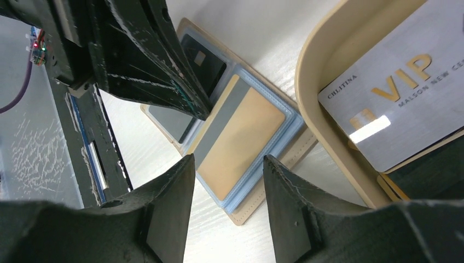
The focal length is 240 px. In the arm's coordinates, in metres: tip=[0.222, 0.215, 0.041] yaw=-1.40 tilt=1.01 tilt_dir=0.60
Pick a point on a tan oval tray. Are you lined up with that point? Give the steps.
Tan oval tray: pixel (308, 82)
Spot straight below the gripper: (248, 155)
Gap right in the picture ≈ 0.049 m
Gap up in the picture ≈ 0.043 m
Picture right, in the arm's axes = (cos(yaw), sin(yaw)) = (cos(-1.40), sin(-1.40)) = (0.170, -0.985)
Picture up, in the arm's axes = (-sin(yaw), cos(yaw)) = (0.985, 0.170)
Move = gap right * picture right + gap up * picture up = 0.049 * (0.170, -0.985) + 0.043 * (0.985, 0.170) = (0.051, -0.041) m
Goal = tip + move = (0.222, 0.215) + (0.051, -0.041) = (0.273, 0.174) m
Length of the move = sqrt(0.051^2 + (-0.041)^2) = 0.065 m
Lined up (within 0.02 m)? 0.065 >= 0.02, so no
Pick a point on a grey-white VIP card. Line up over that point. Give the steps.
Grey-white VIP card: pixel (391, 107)
Spot straight below the gripper: (248, 155)
Gap right in the picture ≈ 0.086 m
Gap up in the picture ≈ 0.029 m
Picture right, in the arm's axes = (cos(yaw), sin(yaw)) = (cos(-1.40), sin(-1.40)) = (0.170, -0.985)
Picture up, in the arm's axes = (-sin(yaw), cos(yaw)) = (0.985, 0.170)
Move = gap right * picture right + gap up * picture up = 0.086 * (0.170, -0.985) + 0.029 * (0.985, 0.170) = (0.043, -0.080) m
Goal = tip + move = (0.222, 0.215) + (0.043, -0.080) = (0.265, 0.135) m
Length of the move = sqrt(0.043^2 + (-0.080)^2) = 0.091 m
Already lined up (within 0.02 m)? 0.091 >= 0.02, so no
